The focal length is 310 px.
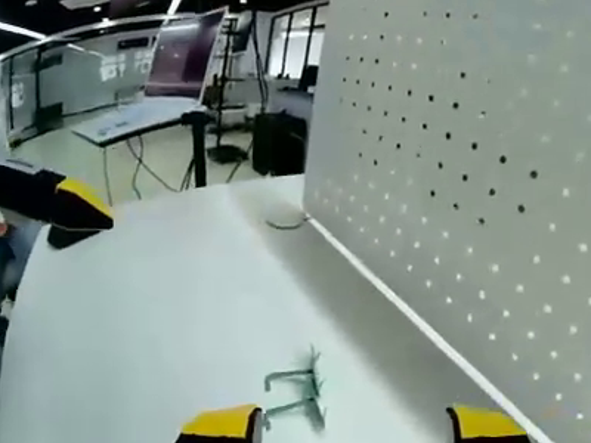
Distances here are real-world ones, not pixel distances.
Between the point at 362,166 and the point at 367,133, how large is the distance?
0.116ft

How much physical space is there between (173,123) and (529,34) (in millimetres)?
625

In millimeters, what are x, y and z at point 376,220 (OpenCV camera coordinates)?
(82, -1, 313)

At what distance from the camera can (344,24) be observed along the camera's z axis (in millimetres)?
307

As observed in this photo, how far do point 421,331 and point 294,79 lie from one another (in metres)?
5.75

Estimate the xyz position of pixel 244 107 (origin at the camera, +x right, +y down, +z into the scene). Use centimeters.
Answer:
(-80.3, -171.0, 442.7)

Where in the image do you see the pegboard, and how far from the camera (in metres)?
[571,195], 0.134 metres

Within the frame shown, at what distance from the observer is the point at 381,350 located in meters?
0.25

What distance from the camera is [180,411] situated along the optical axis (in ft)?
0.61

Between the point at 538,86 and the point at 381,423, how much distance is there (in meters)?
0.26

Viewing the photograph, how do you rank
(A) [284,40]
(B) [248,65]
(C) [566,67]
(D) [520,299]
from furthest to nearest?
1. (A) [284,40]
2. (B) [248,65]
3. (D) [520,299]
4. (C) [566,67]

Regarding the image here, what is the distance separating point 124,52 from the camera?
4310 mm

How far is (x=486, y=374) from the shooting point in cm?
20.1

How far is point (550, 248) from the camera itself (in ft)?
0.49

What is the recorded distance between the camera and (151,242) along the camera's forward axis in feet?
1.25

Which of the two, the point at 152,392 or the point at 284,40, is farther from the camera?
the point at 284,40

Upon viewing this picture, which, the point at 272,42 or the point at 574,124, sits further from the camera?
the point at 272,42

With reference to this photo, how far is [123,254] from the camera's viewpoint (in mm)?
354
